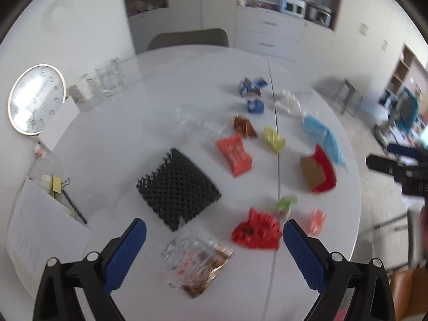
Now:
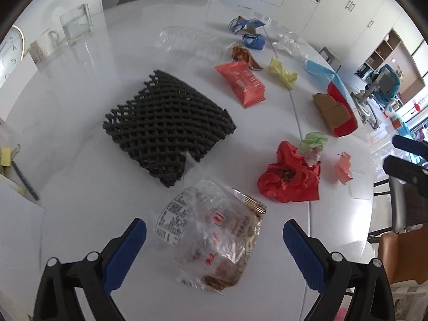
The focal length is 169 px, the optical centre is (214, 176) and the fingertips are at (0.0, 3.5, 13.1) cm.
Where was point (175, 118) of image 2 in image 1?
[181, 190]
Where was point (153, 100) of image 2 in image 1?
[168, 175]
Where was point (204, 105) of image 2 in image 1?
[200, 181]
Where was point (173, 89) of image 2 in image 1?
[181, 168]
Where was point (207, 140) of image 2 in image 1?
[198, 207]
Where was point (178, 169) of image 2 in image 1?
[179, 222]
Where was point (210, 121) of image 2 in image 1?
[202, 194]
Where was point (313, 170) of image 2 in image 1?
[271, 230]
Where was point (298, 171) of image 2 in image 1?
[257, 230]
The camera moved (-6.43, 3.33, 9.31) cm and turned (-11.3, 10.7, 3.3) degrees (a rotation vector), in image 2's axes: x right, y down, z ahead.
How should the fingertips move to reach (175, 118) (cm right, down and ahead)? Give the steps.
In image 1: (181, 190)
Lens distortion: too large to triangulate
Depth by eye ≈ 16.4 cm
Right of the camera ≈ -4.0 cm
Down from the camera ≈ -6.0 cm
From the fingertips = (right, down, depth) - fingertips = (-4.0, -6.0, 16.4) - (0.0, 3.5, 13.1) = (-4.0, -9.5, 3.3) cm
Would the fingertips close on that exact spot? no
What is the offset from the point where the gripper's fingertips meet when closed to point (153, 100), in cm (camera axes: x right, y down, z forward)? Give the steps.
In image 1: (168, 175)
Lens distortion: too large to triangulate
Depth by eye ≈ 16.3 cm
Right of the camera ≈ -6.6 cm
Down from the camera ≈ -8.4 cm
From the fingertips = (right, down, depth) - fingertips = (-6.6, -8.4, 16.3) - (0.0, 3.5, 13.1) = (-6.6, -11.9, 3.2) cm
Would the fingertips close on that exact spot? no
